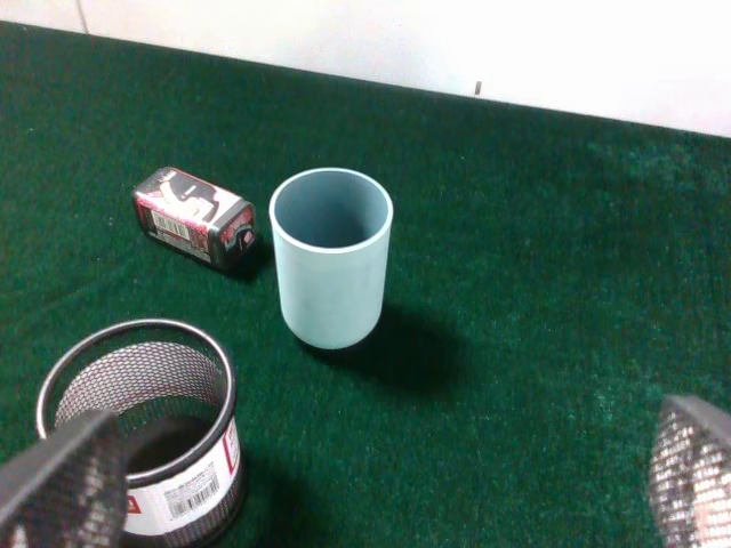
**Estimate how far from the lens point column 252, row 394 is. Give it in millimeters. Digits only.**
434

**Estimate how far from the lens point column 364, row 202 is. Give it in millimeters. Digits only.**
426

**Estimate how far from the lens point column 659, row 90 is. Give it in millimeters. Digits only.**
616

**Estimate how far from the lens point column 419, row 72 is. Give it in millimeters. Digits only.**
658

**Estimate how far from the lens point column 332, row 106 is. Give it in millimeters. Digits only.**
647

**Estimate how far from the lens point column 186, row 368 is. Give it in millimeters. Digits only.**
371

